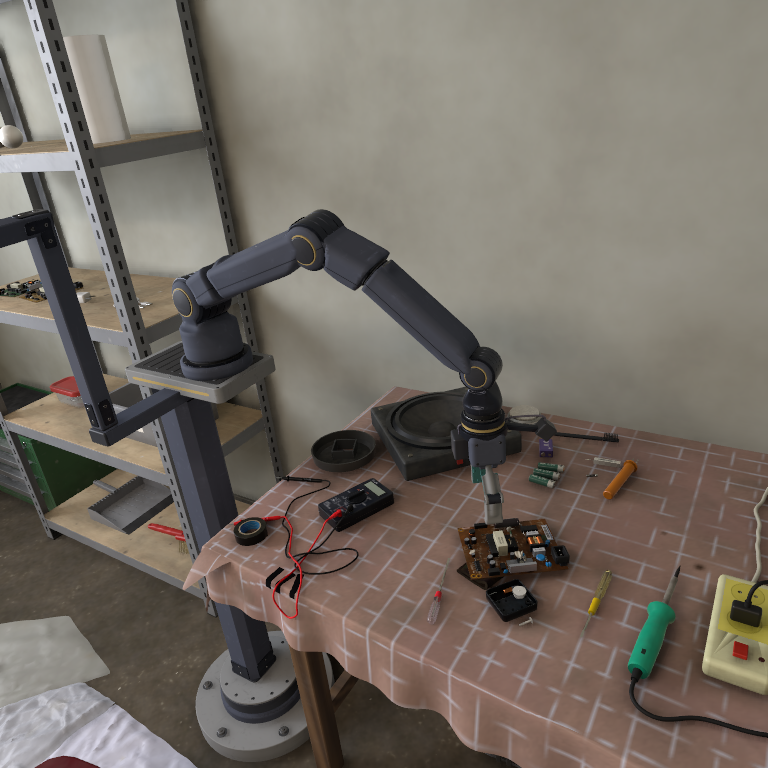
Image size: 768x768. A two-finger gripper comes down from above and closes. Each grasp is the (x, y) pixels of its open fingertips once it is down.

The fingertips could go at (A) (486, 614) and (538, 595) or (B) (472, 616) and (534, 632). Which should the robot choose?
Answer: A

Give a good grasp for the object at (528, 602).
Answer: [[487, 612], [535, 593]]

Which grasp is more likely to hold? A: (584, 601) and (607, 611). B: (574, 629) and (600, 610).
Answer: A

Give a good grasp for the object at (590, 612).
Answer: [[575, 608], [609, 619]]

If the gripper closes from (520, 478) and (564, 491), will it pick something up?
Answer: Yes

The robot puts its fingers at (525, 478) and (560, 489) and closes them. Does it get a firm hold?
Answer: Yes

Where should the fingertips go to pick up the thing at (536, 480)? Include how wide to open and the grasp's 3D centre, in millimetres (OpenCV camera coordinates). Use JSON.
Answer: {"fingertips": [[525, 478], [560, 490]], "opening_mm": 71, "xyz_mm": [294, 187, 1166]}

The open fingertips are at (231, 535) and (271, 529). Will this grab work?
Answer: Yes

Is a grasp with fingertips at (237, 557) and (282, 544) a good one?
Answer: No

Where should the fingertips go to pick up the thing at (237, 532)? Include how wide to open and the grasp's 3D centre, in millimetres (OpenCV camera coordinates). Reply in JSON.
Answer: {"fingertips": [[229, 540], [272, 528]], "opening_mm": 77, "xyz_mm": [-236, 267, 1118]}

